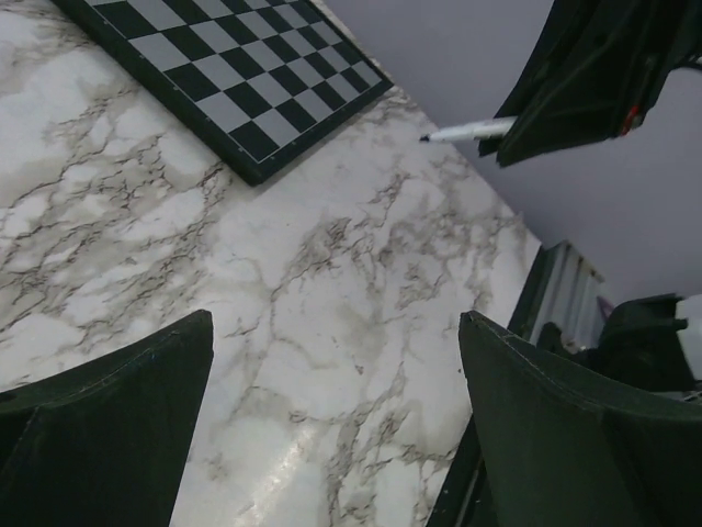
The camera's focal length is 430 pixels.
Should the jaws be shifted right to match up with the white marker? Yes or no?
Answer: Yes.
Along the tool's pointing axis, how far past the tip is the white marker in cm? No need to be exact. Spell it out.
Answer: Fourteen centimetres.
